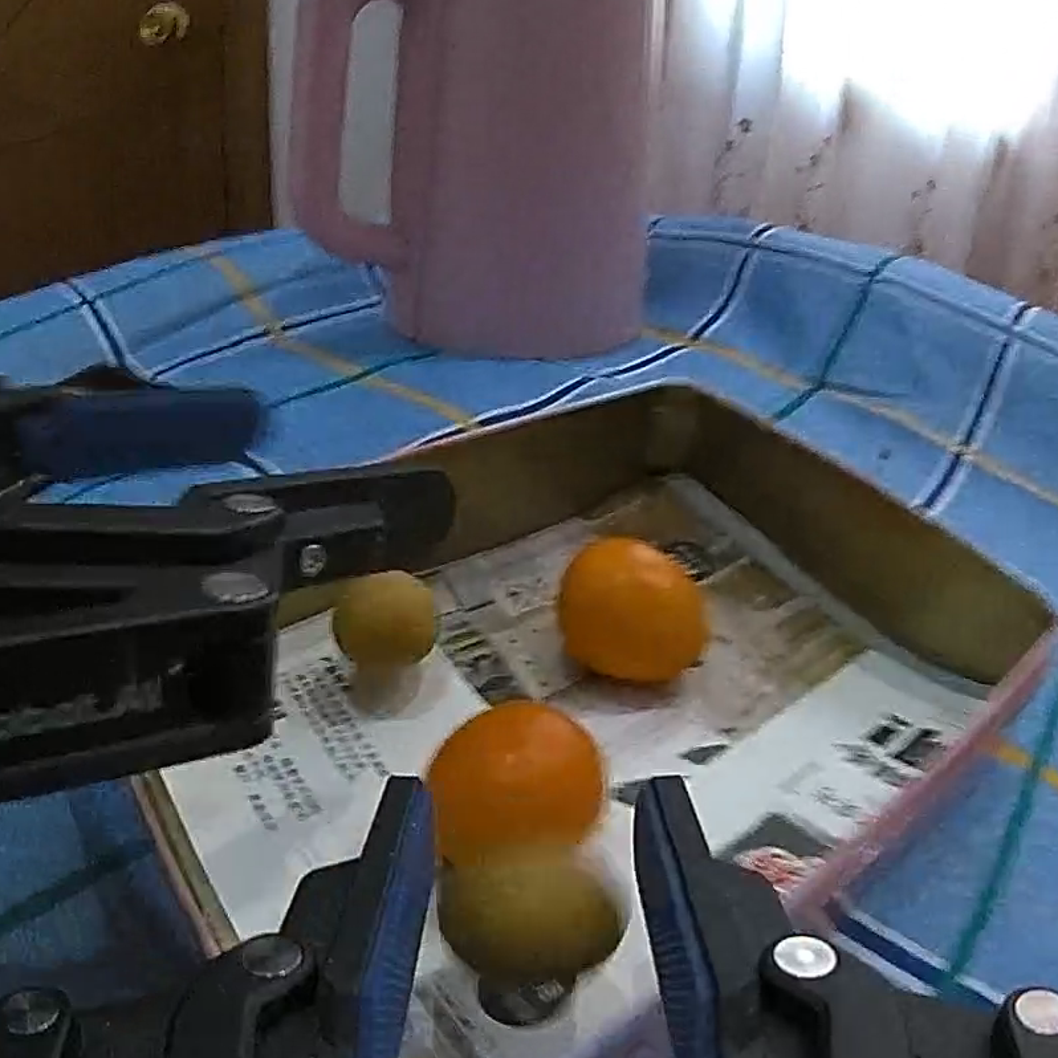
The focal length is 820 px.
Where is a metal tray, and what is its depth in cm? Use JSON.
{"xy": [838, 488], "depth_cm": 22.1}
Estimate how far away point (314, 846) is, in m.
0.166
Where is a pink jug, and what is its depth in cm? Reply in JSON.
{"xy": [507, 130], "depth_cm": 32.3}
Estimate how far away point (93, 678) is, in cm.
7.1
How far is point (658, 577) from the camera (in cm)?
19.9
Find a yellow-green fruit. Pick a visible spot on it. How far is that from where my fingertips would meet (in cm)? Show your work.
Where the fingertips would meet: at (534, 814), depth ≈ 12.9 cm
Yellow-green fruit: at (387, 617), depth ≈ 19.0 cm
Forward = object depth - fingertip depth = 19.0 - 12.9 = 6.1 cm
Right of the fingertips ≈ -3.4 cm
Down from the fingertips ≈ -3.0 cm
Straight-line distance = √(forward² + right² + down²) = √(6.1² + (-3.4)² + (-3.0)²) = 7.6 cm
